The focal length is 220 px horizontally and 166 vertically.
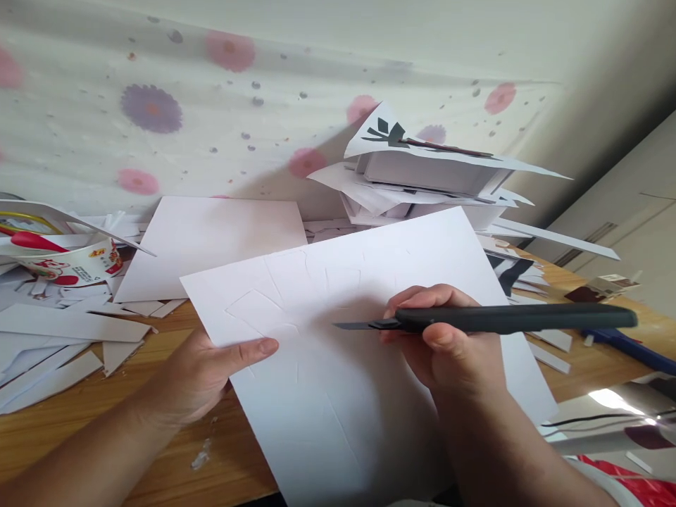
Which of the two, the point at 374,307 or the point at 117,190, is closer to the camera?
the point at 374,307

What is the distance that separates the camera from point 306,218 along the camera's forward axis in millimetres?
624

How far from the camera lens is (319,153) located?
1.704 feet

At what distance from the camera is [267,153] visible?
0.484 metres

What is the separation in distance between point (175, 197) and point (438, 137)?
0.686m

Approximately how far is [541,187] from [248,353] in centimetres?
108.0

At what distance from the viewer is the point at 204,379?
0.144 meters

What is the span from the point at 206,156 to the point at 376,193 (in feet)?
1.296

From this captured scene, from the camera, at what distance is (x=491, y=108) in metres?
0.578

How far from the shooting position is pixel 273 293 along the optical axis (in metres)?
0.186

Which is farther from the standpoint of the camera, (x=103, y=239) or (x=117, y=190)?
(x=117, y=190)

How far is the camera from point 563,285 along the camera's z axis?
598mm

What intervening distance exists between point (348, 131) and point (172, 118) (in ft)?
1.183

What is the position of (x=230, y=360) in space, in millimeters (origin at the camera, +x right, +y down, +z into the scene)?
(-78, 103, 154)

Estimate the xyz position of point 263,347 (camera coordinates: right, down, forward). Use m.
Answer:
(-0.060, 0.099, 0.170)

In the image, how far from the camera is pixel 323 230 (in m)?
0.594

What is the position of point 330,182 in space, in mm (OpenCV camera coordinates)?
(-15, -177, 409)

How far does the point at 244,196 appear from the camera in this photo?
538mm

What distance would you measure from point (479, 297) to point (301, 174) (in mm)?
495

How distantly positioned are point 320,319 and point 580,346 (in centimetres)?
47.3

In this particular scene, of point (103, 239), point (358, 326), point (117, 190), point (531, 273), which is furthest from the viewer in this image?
point (531, 273)

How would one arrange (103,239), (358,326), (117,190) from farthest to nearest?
(117,190)
(103,239)
(358,326)
